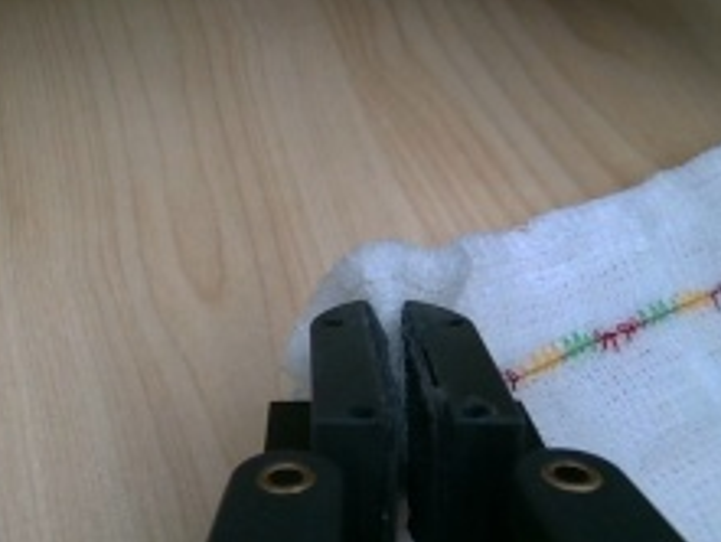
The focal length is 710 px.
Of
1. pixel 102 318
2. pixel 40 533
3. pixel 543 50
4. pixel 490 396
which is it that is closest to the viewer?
pixel 490 396

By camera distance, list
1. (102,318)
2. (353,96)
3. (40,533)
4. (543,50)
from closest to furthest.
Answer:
1. (40,533)
2. (102,318)
3. (353,96)
4. (543,50)

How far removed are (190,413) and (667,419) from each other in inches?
3.52

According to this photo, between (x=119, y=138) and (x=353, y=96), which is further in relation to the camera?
(x=353, y=96)

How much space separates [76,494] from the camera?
112 mm

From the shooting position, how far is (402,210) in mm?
159

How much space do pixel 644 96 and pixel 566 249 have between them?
6.7 cm

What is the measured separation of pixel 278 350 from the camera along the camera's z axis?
0.13 metres

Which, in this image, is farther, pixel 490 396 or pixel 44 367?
pixel 44 367

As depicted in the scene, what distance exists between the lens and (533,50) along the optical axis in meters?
0.20

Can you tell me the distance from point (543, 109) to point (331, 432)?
0.444 ft

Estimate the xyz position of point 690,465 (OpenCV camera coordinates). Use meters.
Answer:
(0.060, 0.035, 0.129)

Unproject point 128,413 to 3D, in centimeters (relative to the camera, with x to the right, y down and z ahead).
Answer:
(-4.1, 2.5, 12.1)

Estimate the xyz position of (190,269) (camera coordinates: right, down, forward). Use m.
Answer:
(-0.034, 0.000, 0.139)

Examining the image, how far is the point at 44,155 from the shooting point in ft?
0.48

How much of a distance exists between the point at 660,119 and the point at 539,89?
3.4cm

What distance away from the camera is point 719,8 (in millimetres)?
231

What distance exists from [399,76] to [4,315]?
0.357 ft

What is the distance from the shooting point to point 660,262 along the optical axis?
6.46 inches

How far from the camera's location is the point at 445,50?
19.1 centimetres

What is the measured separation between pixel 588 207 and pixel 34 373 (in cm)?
12.3

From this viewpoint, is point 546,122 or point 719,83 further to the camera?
point 719,83

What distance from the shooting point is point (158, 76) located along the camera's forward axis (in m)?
0.16
